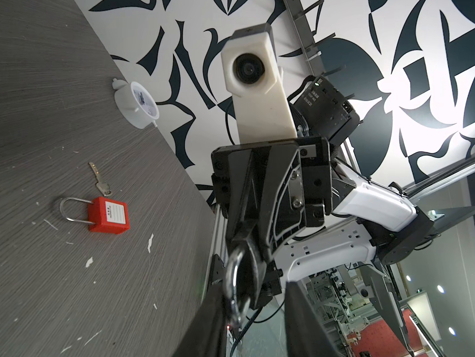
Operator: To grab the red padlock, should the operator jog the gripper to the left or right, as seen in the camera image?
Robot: left
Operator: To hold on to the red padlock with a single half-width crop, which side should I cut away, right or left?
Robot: right
